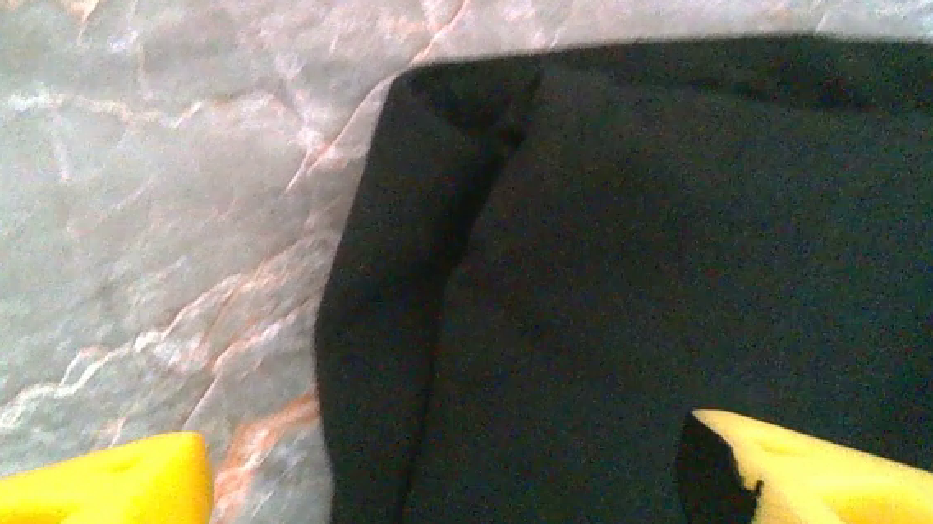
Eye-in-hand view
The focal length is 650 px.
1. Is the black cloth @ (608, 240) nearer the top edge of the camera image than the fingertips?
Yes.
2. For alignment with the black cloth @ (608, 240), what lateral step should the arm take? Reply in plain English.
Lining my fingers up with the black cloth @ (608, 240) takes a sideways move of 3.3 centimetres right.
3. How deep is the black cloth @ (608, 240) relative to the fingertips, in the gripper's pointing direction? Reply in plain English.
In the pointing direction, the distance still to close between the jaws and the black cloth @ (608, 240) is 4.4 centimetres.
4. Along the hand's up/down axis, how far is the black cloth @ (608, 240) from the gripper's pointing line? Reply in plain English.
According to the wrist camera, the black cloth @ (608, 240) sits relative to the claw's center line at 1.1 centimetres up.
